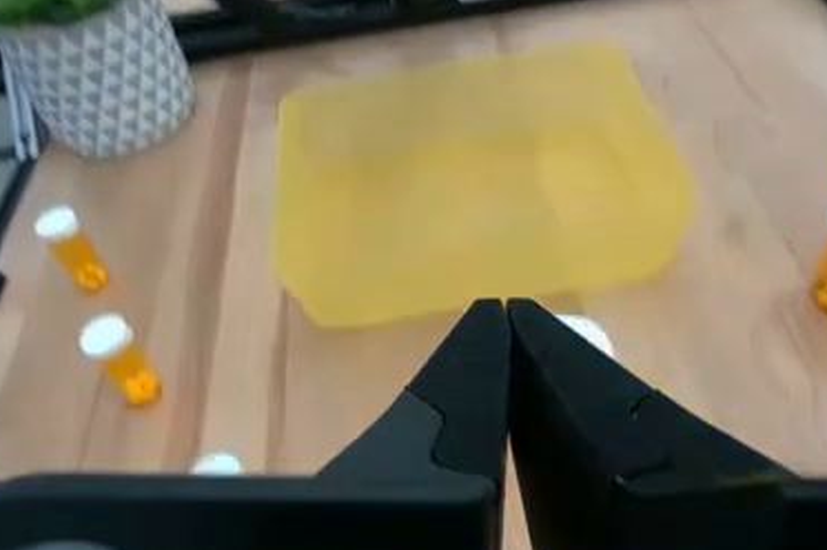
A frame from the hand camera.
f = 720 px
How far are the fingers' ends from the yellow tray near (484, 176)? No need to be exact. 17 inches
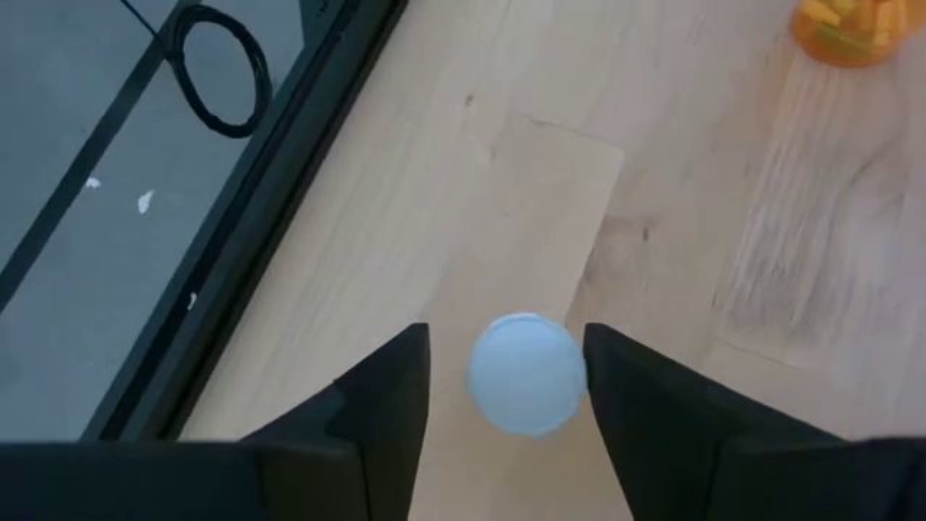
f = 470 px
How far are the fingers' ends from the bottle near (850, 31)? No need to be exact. 7 inches
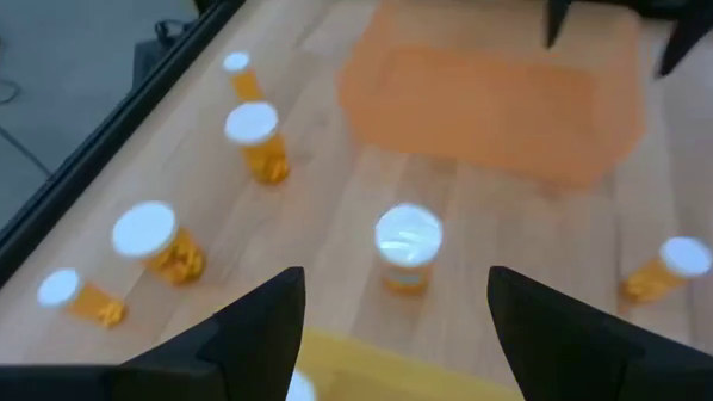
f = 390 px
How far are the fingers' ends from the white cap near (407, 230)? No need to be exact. 6 inches
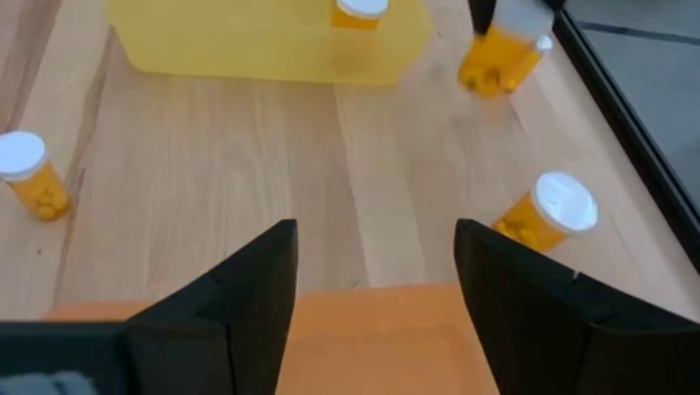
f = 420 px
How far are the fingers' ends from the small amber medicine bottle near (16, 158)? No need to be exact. 8 inches
